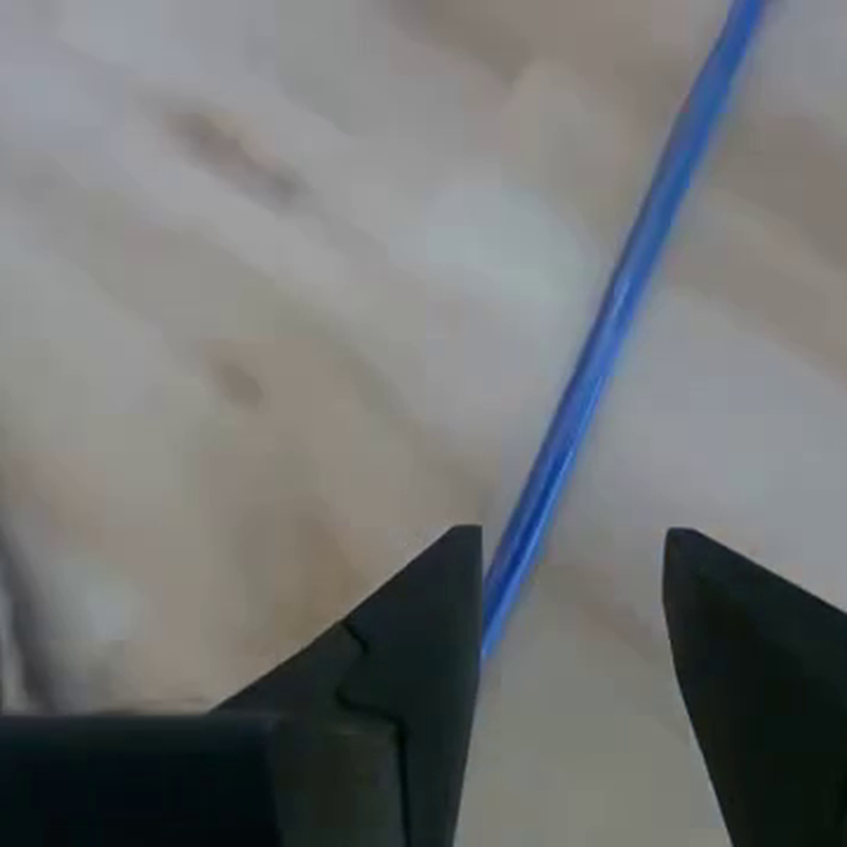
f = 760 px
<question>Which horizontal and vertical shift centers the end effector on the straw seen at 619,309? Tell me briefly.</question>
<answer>I'd say 1.1 centimetres right and 2.7 centimetres up.</answer>
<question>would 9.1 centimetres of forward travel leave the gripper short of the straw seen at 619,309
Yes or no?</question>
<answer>no</answer>
